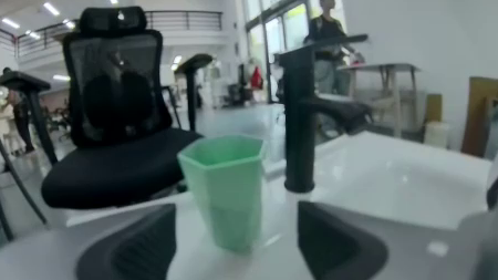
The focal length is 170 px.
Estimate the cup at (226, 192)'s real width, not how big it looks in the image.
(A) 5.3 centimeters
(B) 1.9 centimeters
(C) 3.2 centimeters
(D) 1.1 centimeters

(A) 5.3 centimeters

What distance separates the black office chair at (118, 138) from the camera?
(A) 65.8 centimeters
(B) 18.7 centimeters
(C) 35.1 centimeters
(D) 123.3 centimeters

(A) 65.8 centimeters

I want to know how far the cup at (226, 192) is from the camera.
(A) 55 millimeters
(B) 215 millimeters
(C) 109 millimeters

(C) 109 millimeters

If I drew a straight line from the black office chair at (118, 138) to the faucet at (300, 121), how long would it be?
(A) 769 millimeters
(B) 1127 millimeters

(A) 769 millimeters

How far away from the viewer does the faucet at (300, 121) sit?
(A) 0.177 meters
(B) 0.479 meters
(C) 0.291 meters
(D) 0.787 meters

(A) 0.177 meters

